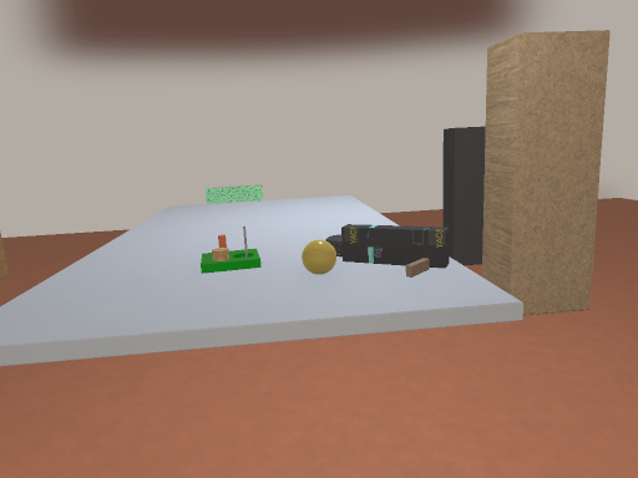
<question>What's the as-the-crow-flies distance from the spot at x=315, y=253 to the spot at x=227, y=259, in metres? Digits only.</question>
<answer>0.21</answer>
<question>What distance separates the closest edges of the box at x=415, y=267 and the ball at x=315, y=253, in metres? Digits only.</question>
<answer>0.13</answer>
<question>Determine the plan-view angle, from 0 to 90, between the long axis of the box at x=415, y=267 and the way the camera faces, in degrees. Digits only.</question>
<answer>43</answer>
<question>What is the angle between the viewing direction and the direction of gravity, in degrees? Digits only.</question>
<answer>78</answer>
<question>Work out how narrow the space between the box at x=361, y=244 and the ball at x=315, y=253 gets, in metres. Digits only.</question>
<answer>0.06</answer>
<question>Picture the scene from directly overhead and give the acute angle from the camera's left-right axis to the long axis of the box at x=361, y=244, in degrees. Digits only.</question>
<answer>25</answer>
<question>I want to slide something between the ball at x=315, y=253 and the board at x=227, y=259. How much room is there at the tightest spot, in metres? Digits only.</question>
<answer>0.11</answer>
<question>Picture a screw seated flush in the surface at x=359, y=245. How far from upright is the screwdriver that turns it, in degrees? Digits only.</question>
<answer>90</answer>
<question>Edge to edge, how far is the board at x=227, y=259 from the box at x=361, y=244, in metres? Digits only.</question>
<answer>0.17</answer>
